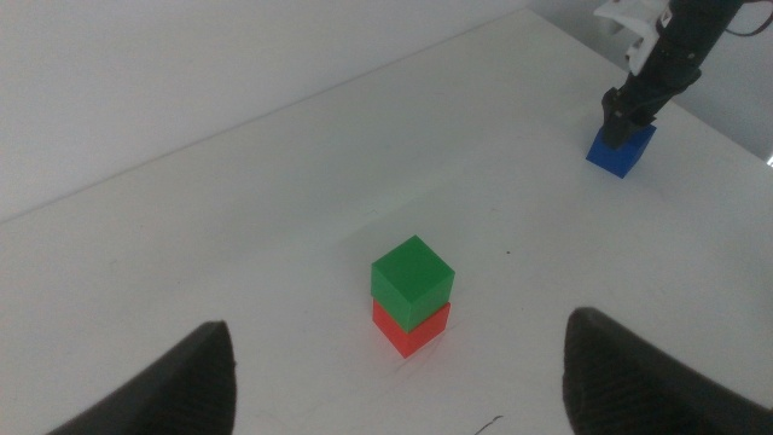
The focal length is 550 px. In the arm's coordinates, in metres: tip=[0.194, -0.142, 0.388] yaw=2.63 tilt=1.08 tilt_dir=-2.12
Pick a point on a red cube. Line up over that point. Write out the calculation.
Red cube: at (414, 335)
Spot straight below the gripper: below the picture
Error right in the picture ≈ 0.038 m
Error up in the picture ≈ 0.185 m
Picture right, in the arm's axes = (cos(yaw), sin(yaw)) = (cos(2.63), sin(2.63)) = (-0.872, 0.490)
Picture up, in the arm's axes = (-sin(yaw), cos(yaw)) = (-0.490, -0.872)
Move = error right × picture right + error up × picture up = 0.038 × (-0.872, 0.490) + 0.185 × (-0.490, -0.872) = (-0.124, -0.143) m
New position = tip + move = (0.194, -0.142) + (-0.124, -0.143) = (0.070, -0.285) m
Length of the move = √((-0.124)² + (-0.143)²) = 0.189 m
Already lined up (within 0.02 m)? 0.189 ≥ 0.02, so no
